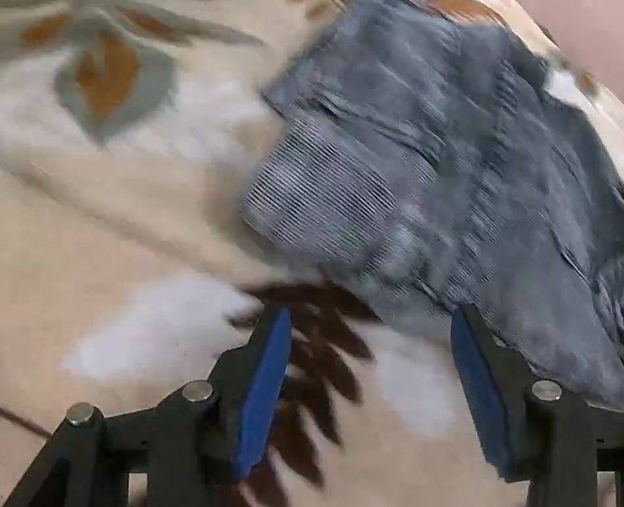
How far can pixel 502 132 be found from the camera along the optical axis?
0.585ft

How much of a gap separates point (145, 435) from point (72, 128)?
122 mm

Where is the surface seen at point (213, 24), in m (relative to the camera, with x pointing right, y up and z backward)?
(-0.056, 0.118, -0.186)

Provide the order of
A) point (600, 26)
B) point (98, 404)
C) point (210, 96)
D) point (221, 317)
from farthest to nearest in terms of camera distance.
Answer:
1. point (600, 26)
2. point (210, 96)
3. point (221, 317)
4. point (98, 404)

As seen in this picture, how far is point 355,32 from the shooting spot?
0.188 metres

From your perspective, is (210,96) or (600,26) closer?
(210,96)

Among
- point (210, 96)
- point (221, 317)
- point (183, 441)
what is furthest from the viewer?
point (210, 96)

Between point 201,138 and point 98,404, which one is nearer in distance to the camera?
point 98,404

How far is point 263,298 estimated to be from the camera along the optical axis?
15.3cm

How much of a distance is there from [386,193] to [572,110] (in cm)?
25.7

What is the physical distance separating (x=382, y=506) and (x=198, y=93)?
19.4 cm

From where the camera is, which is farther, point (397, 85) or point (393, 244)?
point (397, 85)

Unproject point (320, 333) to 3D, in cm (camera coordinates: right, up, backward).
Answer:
(0.3, -3.2, -15.9)

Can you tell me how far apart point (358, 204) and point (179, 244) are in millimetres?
67

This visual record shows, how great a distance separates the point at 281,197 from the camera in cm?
13.7

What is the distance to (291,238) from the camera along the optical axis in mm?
141

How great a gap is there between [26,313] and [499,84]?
24.1 cm

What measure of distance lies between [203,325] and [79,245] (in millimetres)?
53

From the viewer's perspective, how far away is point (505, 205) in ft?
0.563

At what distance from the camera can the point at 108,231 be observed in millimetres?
134

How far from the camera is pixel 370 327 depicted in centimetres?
17.0

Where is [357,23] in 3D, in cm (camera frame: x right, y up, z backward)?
(2.2, 12.4, -19.4)

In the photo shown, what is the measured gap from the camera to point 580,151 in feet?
0.900
